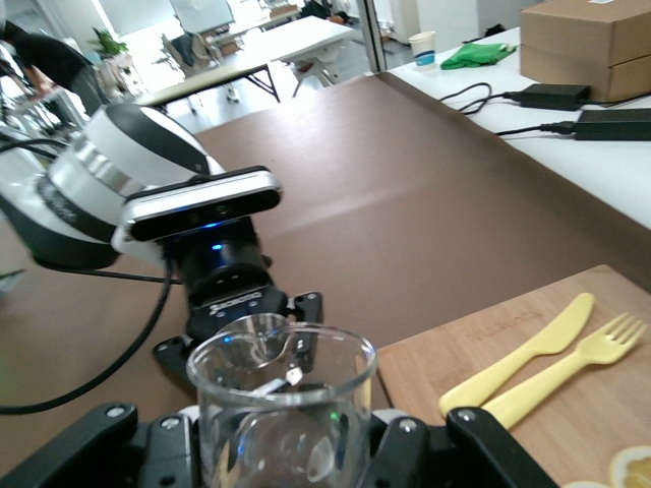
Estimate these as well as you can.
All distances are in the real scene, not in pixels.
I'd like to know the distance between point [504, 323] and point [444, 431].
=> about 10.4 inches
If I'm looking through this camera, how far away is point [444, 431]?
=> about 4.6 inches
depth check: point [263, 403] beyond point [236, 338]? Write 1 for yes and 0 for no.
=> 0
